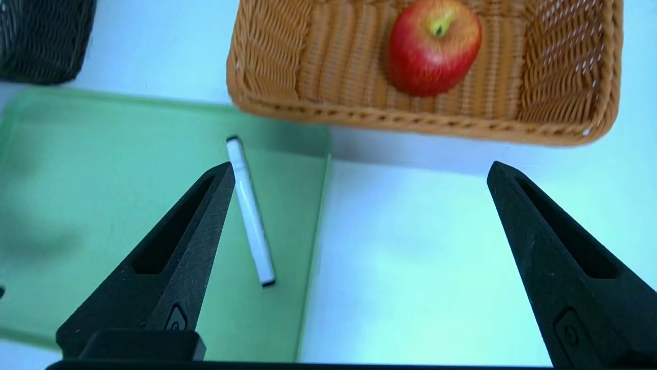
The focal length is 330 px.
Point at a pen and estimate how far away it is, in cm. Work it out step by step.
Position in the image: (250, 216)
Edges: (231, 138), (268, 285)
Apparent size = sqrt((268 - 231)^2 + (285 - 138)^2) = 152 px
Physical size: about 15.0 cm
Depth = focal length * physical size / apparent size = 330 * 15.0 / 152 = 32.6 cm
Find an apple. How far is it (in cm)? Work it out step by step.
Position in the image: (434, 48)
Edges: (388, 48), (479, 48)
Apparent size = 479 - 388 = 91 px
Physical size: about 7.4 cm
Depth = focal length * physical size / apparent size = 330 * 7.4 / 91 = 26.8 cm
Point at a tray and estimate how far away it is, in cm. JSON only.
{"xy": [102, 205], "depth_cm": 35.6}
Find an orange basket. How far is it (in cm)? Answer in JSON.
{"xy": [308, 67], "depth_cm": 35.1}
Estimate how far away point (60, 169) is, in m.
0.369
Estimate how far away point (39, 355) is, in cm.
33.4
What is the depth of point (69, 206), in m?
0.360
